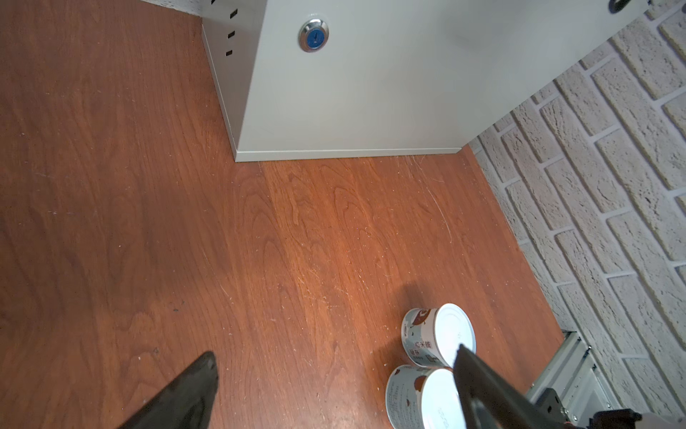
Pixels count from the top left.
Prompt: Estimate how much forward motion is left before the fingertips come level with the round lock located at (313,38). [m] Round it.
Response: around 0.18 metres

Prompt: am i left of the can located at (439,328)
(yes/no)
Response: yes

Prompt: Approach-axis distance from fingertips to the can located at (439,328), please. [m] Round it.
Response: around 0.15 metres

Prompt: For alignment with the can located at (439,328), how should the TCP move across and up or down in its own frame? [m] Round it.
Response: right by 0.13 metres / down by 0.16 metres

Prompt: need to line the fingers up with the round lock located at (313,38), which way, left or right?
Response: left

